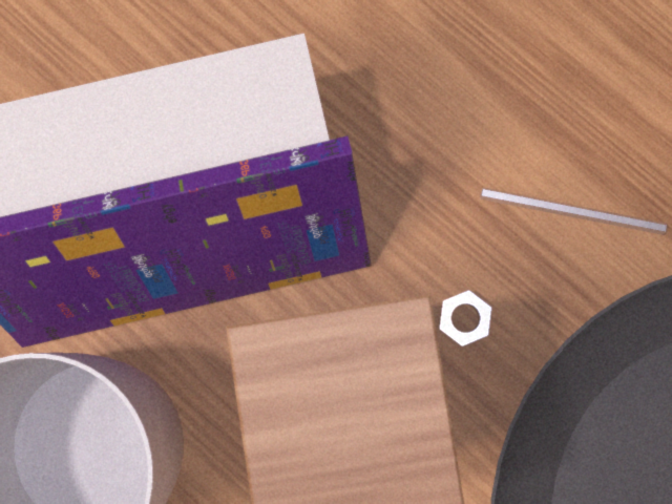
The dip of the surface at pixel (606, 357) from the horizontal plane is 24 degrees.
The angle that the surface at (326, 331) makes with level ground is 0 degrees.
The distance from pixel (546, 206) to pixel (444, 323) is 65 millimeters.
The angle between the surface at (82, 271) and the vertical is 25 degrees.
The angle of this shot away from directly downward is 5 degrees.
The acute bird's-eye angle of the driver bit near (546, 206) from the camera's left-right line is 11 degrees.
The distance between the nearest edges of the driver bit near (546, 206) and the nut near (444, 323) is 39 millimeters.
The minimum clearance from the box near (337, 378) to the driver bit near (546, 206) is 55 millimeters.
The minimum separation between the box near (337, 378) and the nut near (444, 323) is 13 millimeters.
